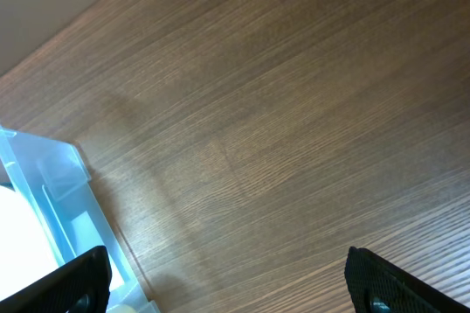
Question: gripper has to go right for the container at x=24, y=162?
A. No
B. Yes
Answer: A

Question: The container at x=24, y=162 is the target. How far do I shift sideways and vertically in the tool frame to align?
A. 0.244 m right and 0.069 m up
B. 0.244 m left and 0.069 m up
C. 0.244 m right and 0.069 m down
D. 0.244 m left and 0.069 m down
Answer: D

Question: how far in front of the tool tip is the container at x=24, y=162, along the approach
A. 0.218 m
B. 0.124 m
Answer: A

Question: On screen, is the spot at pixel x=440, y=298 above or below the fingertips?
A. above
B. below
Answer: B

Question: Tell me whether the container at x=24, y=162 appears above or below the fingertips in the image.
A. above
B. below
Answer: A

